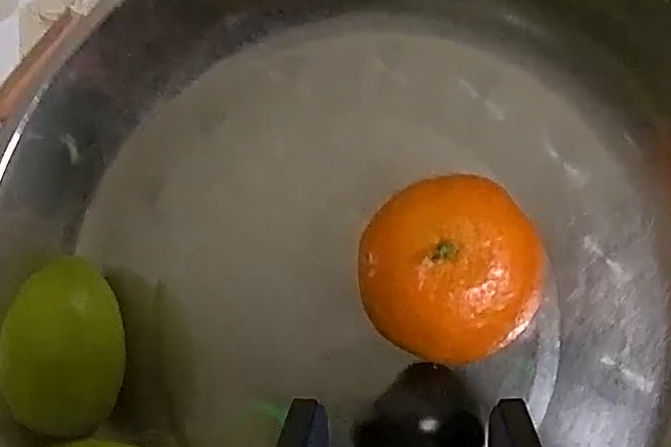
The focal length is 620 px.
Which way should the gripper drift, left or right, to bump into the green fruit @ (62,338)? Return JSON.
=> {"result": "left"}
From the camera's view, the green fruit @ (62,338) is not on which side of the orange @ (452,261): left or right? Return JSON.
=> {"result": "right"}
With x increasing rightward, is the step dx from the image centre to the orange @ (452,261) positive? Return JSON.
=> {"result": "yes"}
